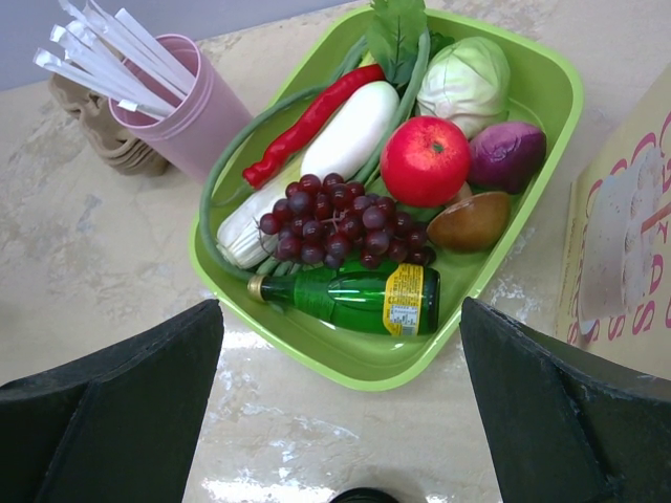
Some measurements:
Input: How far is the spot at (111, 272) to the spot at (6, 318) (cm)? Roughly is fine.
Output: 18 centimetres.
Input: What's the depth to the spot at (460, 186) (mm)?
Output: 350 millimetres.
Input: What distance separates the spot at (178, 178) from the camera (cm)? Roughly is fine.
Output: 55 centimetres.
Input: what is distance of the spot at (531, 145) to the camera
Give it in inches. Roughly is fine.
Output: 14 inches.
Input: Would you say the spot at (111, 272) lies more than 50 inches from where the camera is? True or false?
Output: False.
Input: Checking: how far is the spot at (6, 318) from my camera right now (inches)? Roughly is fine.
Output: 22 inches.
